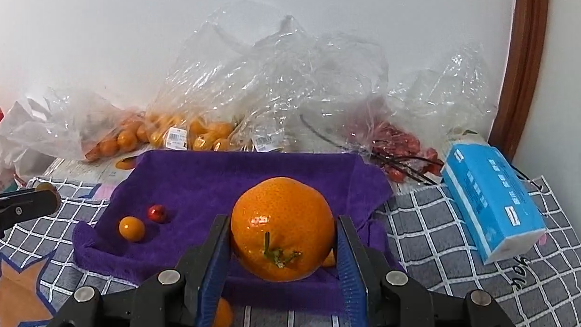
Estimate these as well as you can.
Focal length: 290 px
Question: how wide would u say the large orange located at x=281, y=220 is
Answer: 1.5 in

Question: How far is the little red fruit located at x=158, y=214 from me, looking through this camera?
Answer: 13.4 in

Question: Kindly provide the distance between the purple towel located at x=197, y=186 and the little red fruit located at x=158, y=214.
Answer: 3.1 in

